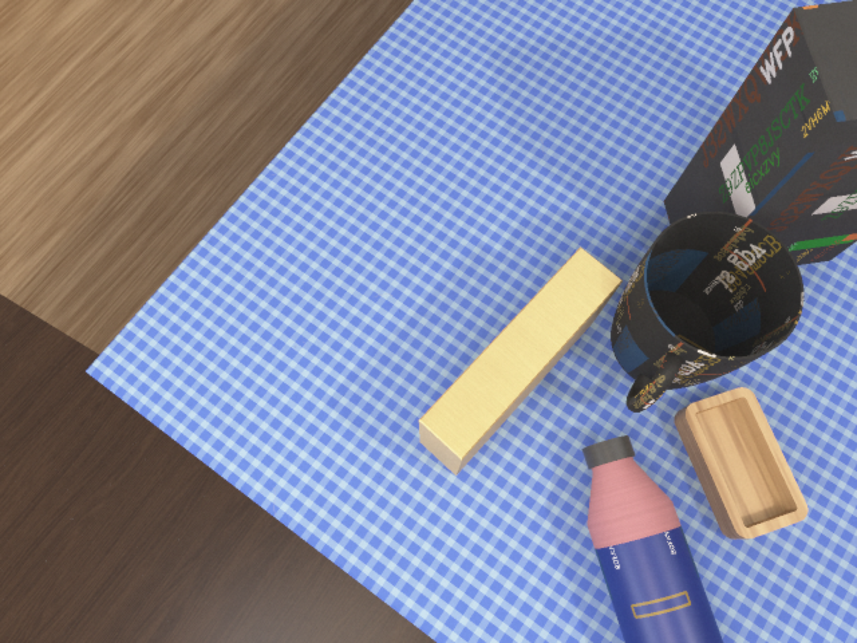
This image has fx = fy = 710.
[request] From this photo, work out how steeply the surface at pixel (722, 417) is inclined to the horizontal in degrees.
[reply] 0
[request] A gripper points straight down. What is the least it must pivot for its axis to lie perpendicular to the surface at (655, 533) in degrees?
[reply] 8
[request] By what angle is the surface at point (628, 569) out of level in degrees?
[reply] 40
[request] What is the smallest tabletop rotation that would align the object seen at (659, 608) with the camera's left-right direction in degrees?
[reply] 75
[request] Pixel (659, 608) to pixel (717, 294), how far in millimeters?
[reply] 204
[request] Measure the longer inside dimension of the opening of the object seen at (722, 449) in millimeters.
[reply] 74
